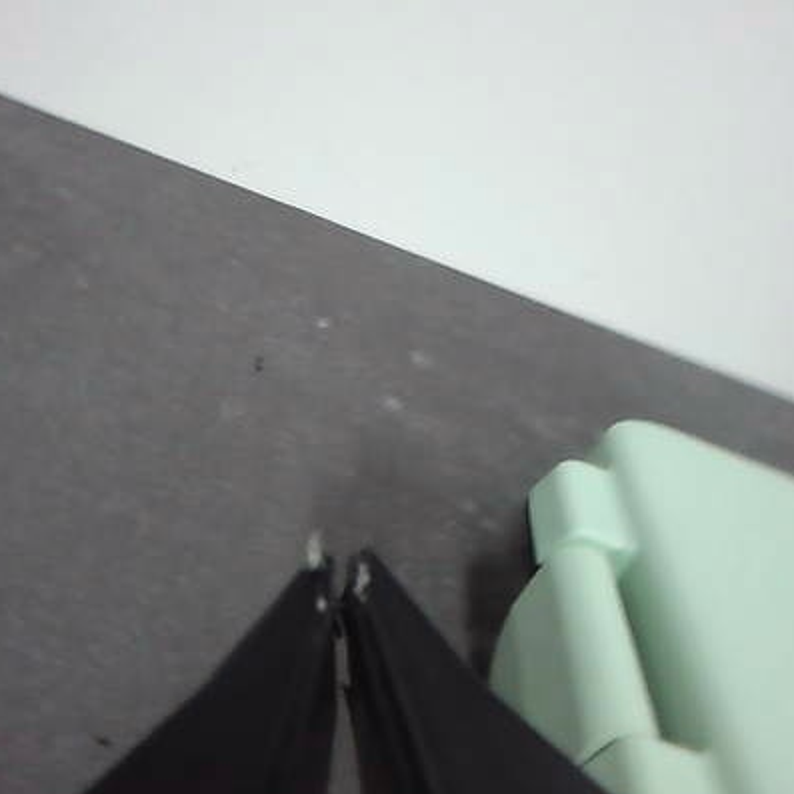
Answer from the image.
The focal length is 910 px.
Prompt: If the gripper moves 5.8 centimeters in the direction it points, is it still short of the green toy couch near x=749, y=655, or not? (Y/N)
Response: Y.

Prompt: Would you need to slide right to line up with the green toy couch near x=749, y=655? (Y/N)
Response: Y.

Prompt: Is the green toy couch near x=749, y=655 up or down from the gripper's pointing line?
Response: Down.

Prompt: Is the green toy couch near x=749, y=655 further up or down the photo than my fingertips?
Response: Down.

